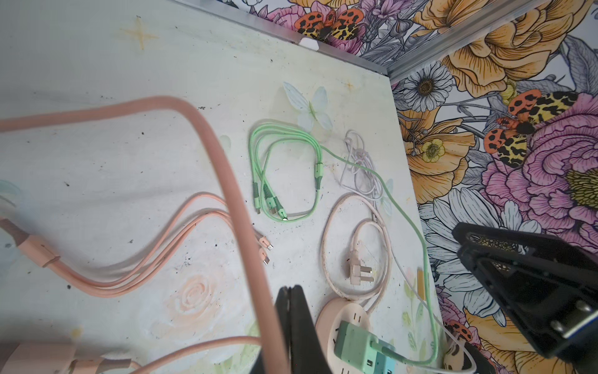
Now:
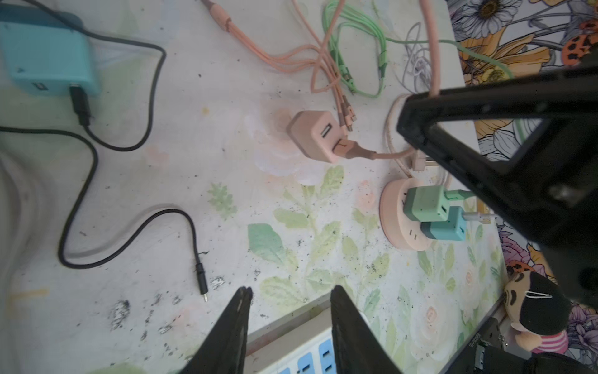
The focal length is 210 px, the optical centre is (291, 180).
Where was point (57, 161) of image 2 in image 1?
out of view
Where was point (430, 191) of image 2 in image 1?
[358, 338]
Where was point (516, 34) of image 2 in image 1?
[448, 116]
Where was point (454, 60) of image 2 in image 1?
[396, 137]
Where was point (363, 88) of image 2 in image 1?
[296, 209]
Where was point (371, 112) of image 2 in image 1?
[306, 232]
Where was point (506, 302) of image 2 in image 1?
out of view
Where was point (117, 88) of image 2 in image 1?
out of view
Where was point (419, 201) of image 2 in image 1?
[348, 348]
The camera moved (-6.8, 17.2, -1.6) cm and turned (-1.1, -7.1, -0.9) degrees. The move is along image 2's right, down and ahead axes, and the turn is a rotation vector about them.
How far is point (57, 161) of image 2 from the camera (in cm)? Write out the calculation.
Match in image 1: out of view, so can't triangulate
Depth by eye ~ 14.9 cm
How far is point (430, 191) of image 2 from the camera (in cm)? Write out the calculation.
Match in image 1: (358, 338)
Lens distortion: small, but non-square pixels can throw off triangulation
Depth by eye ~ 27.6 cm
